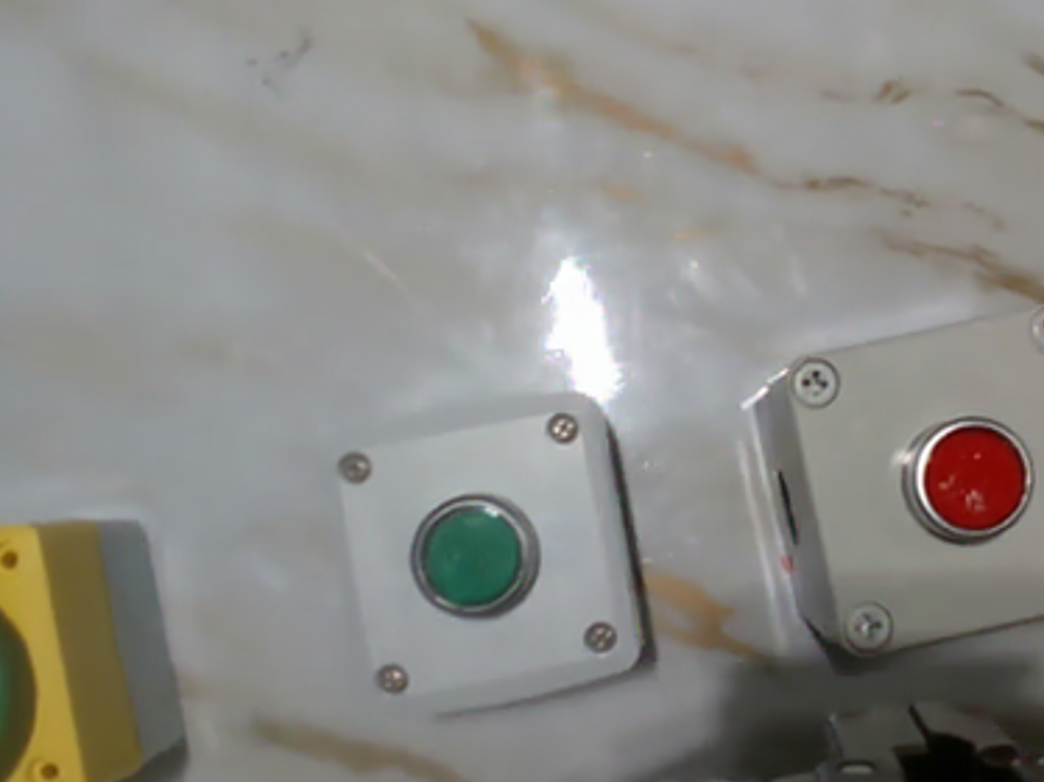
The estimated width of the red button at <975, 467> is 2.5 centimetres.
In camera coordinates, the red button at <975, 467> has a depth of 29.3 centimetres.
